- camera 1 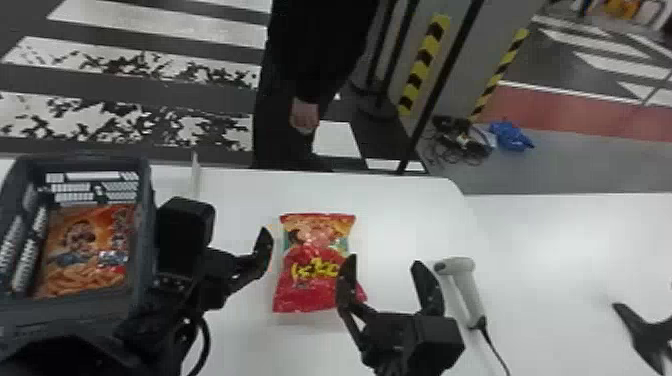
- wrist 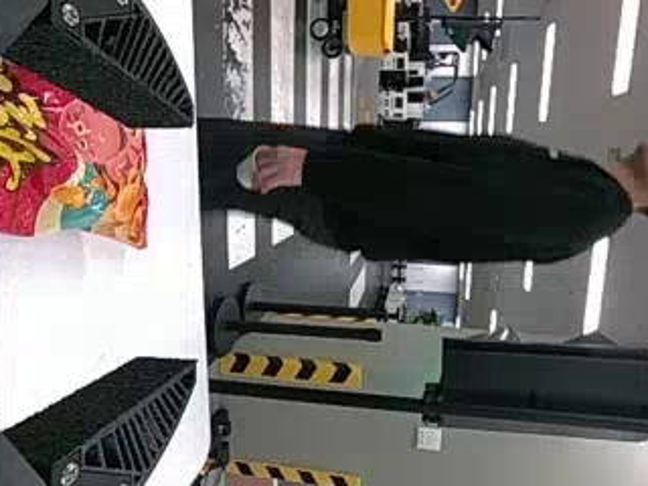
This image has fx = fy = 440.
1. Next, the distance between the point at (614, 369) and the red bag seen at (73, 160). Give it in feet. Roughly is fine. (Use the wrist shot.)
6 ft.
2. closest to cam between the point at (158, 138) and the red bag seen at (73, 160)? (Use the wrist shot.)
The red bag seen at (73, 160).
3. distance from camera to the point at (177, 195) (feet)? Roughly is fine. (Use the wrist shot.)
2 ft.
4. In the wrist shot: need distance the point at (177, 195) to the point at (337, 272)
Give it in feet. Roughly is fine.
18 ft.
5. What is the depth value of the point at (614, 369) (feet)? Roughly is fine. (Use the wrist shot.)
5 ft.
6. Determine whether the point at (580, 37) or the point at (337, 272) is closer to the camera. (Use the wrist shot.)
The point at (580, 37).
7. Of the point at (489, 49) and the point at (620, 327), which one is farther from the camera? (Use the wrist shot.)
The point at (489, 49).
